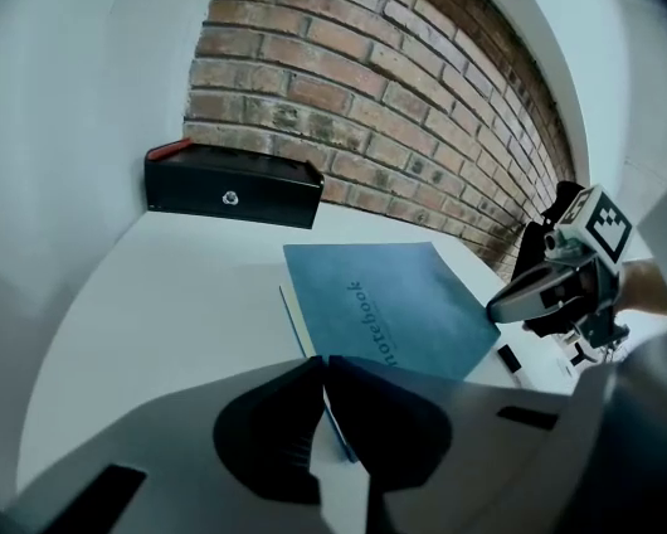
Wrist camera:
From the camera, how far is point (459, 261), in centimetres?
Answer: 43.2 cm
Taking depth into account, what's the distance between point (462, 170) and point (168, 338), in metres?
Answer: 0.694 m
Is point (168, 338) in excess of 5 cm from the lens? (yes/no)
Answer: Yes
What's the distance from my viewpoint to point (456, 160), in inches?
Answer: 17.2 in
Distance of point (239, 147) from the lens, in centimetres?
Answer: 29.6 cm
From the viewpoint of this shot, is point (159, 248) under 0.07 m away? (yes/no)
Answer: No
